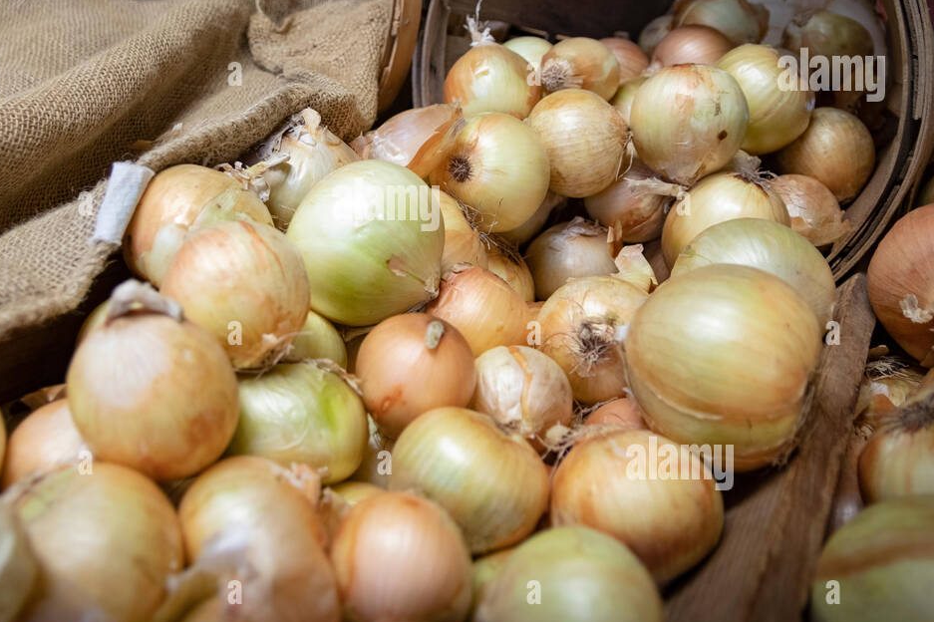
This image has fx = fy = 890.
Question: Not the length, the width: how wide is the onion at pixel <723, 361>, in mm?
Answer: 85 millimetres

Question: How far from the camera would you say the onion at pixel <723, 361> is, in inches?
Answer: 14.3 inches

